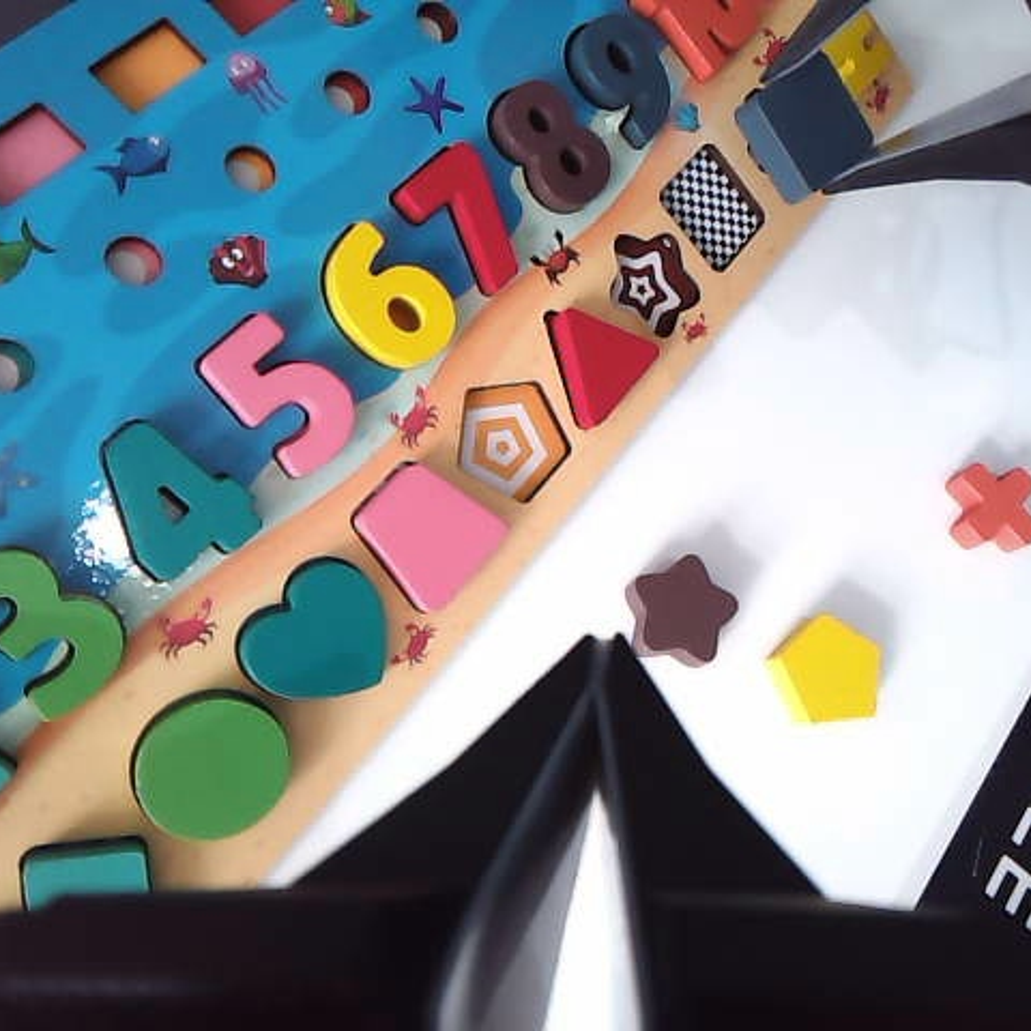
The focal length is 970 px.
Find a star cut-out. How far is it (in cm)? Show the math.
Pixel: (681, 611)
Edge pixels: (662, 573), (703, 663)
Size in pixels = sqrt((703 - 662)^2 + (663 - 573)^2) = 99 px
Actual size ≈ 3.0 cm
Distance from the camera = focal length * actual size / size in pixels = 970 * 3.0 / 99 = 29.4 cm
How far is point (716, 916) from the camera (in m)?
0.061
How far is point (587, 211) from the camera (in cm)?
30.8
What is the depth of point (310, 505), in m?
0.257
